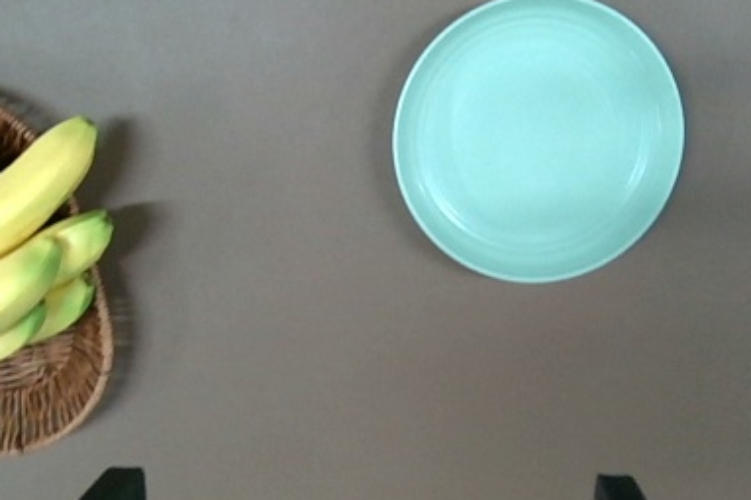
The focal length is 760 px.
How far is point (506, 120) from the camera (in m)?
0.54
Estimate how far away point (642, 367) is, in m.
0.59
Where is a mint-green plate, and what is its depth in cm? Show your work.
Location: (538, 134)
Edge pixels: (395, 137), (683, 137)
Size in the image = 683 - 395 = 288 px
True size ≈ 19.8 cm
Depth = focal length · true size / size in the image = 760 · 19.8 / 288 = 52.2 cm
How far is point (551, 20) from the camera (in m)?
0.52
